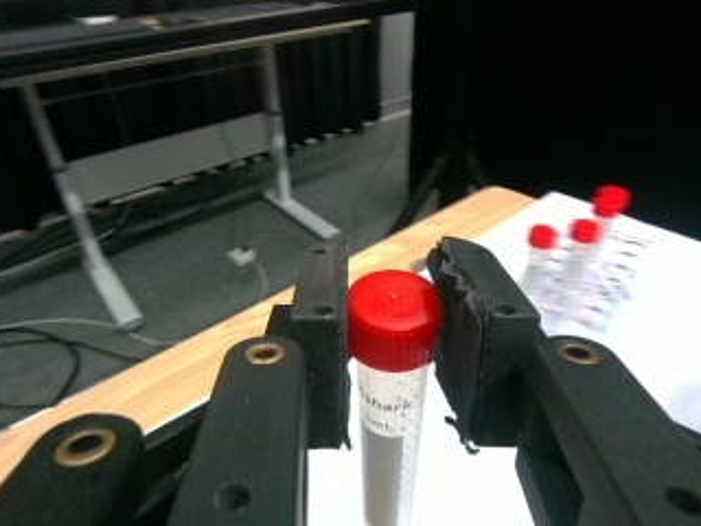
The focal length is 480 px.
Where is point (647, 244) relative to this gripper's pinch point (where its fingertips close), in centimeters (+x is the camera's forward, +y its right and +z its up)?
(32.3, 26.4, 2.5)

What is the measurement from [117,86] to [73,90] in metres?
0.14

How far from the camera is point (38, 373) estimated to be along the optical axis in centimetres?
126.8

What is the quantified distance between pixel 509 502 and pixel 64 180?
1.52m

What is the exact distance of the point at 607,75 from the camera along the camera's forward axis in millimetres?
1097

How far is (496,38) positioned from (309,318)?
1.51m

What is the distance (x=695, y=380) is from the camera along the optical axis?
15.50 inches

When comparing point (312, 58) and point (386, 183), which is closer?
point (386, 183)

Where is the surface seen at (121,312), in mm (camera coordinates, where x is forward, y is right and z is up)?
(1412, -682, -147)

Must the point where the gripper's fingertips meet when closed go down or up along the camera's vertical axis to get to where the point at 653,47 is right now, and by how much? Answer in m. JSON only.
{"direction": "up", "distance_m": 0.457}

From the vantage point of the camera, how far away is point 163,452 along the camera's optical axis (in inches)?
2.50

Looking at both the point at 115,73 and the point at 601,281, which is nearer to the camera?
the point at 601,281

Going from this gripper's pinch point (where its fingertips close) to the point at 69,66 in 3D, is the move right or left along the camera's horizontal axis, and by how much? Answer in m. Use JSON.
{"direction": "left", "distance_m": 0.535}

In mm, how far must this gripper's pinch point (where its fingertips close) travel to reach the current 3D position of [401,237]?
522

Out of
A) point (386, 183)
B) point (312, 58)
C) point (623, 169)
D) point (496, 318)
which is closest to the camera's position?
point (496, 318)

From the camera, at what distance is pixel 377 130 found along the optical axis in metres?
2.74

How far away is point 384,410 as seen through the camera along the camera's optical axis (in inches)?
3.98

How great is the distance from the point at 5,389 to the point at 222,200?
1.10 meters

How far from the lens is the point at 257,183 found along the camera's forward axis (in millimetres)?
2188

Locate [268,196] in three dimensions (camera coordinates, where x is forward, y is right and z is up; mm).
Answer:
(2022, -348, 284)

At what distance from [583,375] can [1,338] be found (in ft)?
5.63

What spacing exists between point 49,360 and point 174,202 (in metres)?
0.92

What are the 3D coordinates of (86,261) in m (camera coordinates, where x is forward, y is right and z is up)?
(1.628, -0.909, 0.004)

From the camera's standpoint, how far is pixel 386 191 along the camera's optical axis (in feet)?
6.77

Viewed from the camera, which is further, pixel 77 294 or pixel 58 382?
pixel 77 294

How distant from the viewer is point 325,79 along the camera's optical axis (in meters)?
2.40

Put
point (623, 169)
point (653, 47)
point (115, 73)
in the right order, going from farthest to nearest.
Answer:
point (115, 73) > point (623, 169) > point (653, 47)
